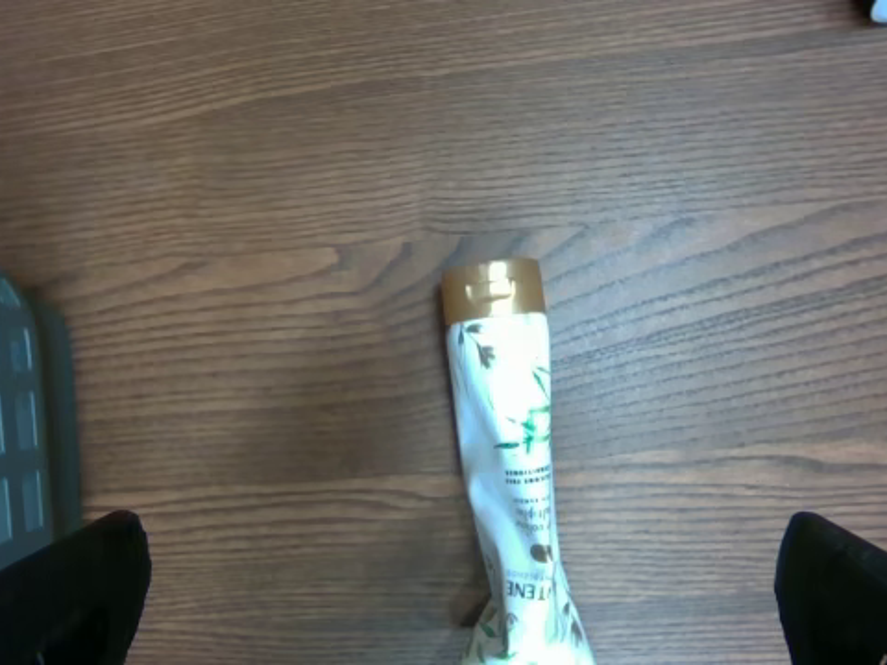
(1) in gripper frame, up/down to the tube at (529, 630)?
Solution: 5.9 in down.
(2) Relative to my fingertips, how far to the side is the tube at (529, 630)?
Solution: 1.3 in to the right.
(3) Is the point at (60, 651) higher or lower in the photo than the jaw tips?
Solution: Lower.
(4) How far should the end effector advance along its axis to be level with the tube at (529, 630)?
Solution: ~4.0 in.
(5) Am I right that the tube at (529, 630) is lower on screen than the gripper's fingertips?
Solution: Yes.
